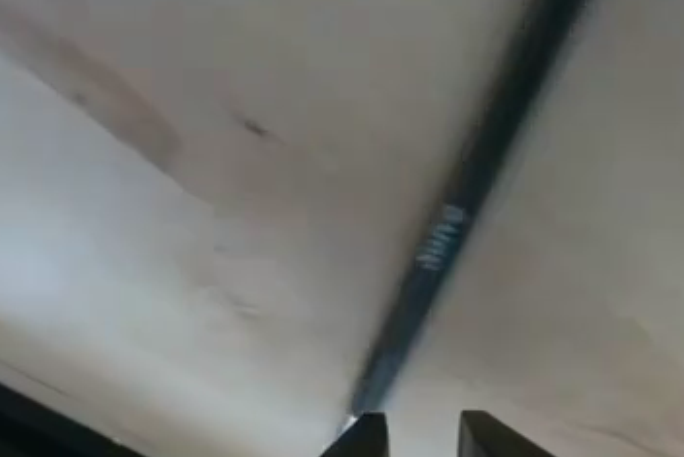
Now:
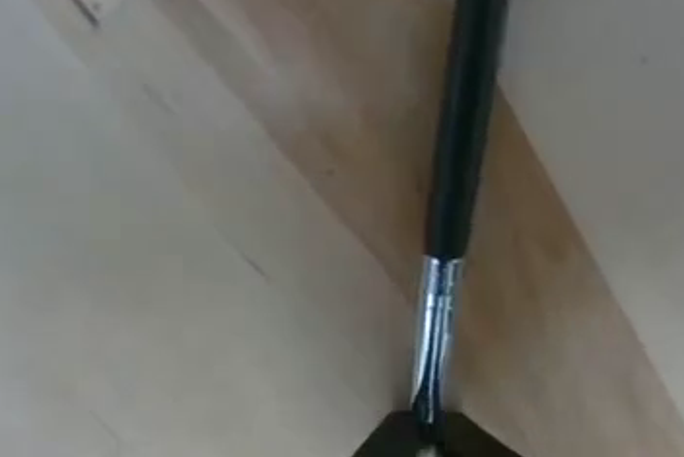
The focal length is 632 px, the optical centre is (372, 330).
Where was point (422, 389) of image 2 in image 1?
moved
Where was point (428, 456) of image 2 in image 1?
on the gripper
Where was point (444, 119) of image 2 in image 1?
moved
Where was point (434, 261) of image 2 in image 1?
moved
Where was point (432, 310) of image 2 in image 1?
moved
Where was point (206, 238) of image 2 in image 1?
out of view
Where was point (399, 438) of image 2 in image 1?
on the gripper
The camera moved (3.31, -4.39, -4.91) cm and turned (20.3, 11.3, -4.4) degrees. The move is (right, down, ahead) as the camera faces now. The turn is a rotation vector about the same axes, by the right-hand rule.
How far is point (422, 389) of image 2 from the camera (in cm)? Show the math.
Same point in image 1: it moved, so can't triangulate
Depth ≈ 9.6 cm
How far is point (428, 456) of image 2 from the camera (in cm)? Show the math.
Same point in image 1: it moves with the camera, so can't triangulate
Depth ≈ 10.3 cm
